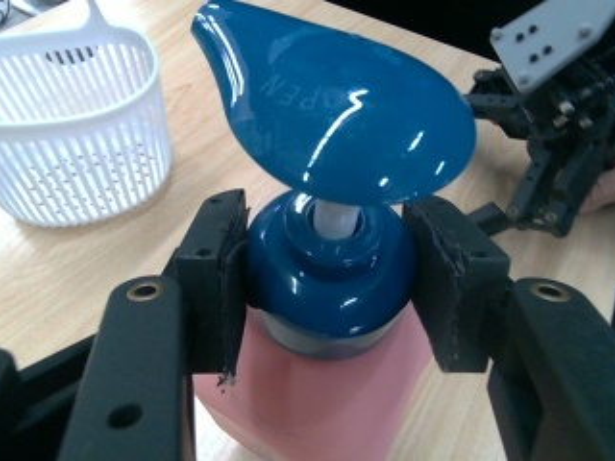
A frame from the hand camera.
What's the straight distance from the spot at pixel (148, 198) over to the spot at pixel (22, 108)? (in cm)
The distance is about 11 cm.

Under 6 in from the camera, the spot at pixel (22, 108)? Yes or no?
no

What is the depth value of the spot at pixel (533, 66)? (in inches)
Depth: 9 in.

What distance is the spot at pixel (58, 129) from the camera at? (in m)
0.21 m.

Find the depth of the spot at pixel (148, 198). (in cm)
30 cm, roughly.

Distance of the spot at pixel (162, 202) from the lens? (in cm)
Around 30 cm.

